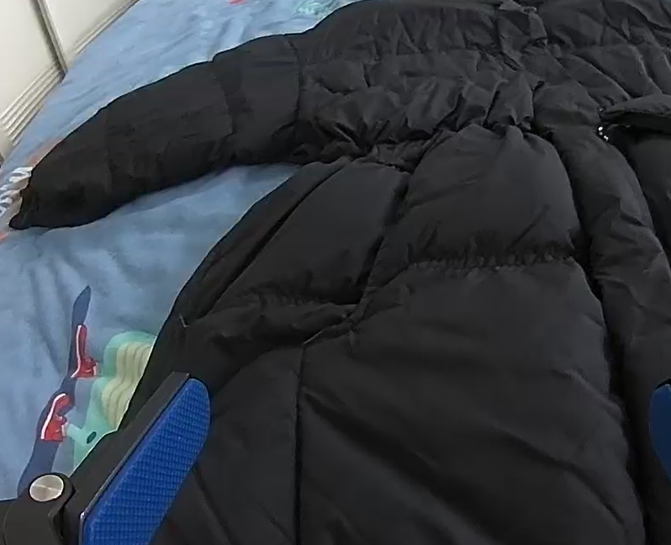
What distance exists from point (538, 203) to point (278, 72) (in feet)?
1.07

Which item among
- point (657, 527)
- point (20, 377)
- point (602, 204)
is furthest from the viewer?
point (20, 377)

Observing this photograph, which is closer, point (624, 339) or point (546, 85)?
point (624, 339)

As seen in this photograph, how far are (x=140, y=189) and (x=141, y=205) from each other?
0.051 ft

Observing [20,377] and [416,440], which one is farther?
[20,377]

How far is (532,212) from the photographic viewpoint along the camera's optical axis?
0.28m

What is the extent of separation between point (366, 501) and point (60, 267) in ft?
1.26

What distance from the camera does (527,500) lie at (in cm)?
18.5

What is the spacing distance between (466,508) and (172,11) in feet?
3.29

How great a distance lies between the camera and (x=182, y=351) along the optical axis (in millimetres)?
308

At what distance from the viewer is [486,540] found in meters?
0.18

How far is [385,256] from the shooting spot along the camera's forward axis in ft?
0.98

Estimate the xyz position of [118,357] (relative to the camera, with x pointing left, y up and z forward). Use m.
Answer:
(0.167, -0.066, 0.367)

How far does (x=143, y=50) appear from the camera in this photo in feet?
2.52

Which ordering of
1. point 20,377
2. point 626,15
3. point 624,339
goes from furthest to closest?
1. point 626,15
2. point 20,377
3. point 624,339

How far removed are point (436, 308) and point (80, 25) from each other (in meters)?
1.41

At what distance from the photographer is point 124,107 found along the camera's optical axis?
20.72 inches

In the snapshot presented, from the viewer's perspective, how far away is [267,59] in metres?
0.52

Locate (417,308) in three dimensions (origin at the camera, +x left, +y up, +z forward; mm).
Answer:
(-42, -19, 265)

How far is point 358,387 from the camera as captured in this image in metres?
0.25

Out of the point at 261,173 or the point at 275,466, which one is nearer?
the point at 275,466

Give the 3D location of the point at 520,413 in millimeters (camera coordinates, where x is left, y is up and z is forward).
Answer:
(-78, -62, 207)

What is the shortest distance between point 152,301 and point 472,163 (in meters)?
0.26
